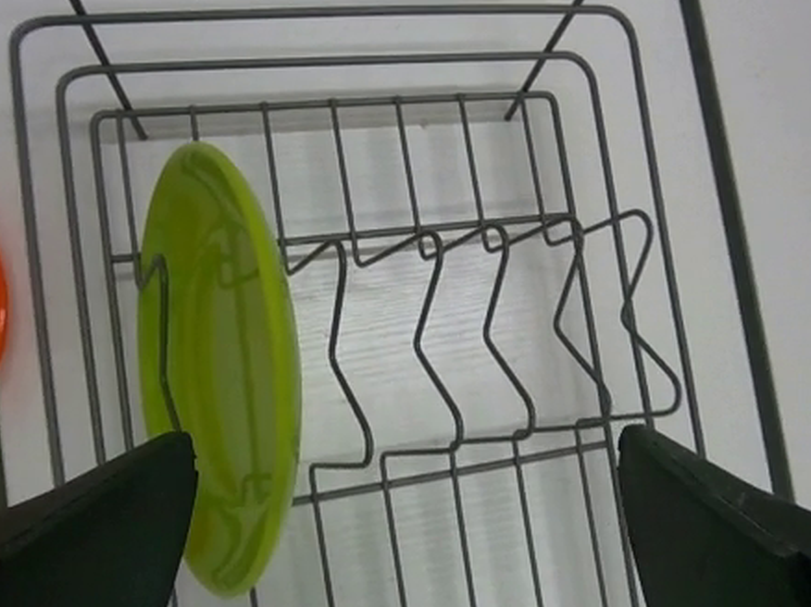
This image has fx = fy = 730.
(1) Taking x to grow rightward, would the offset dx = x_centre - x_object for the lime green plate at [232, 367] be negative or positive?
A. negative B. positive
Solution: B.
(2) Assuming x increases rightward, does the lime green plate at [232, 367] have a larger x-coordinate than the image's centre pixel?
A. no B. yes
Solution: A.
